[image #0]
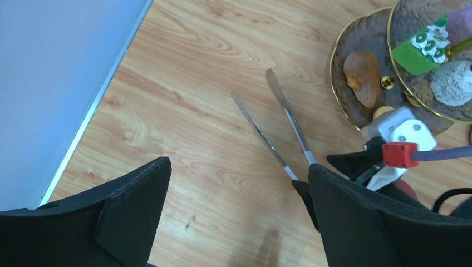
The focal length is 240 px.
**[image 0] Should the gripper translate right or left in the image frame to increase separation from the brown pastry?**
left

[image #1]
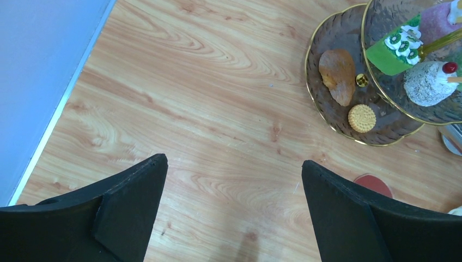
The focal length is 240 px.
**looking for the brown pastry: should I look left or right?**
right

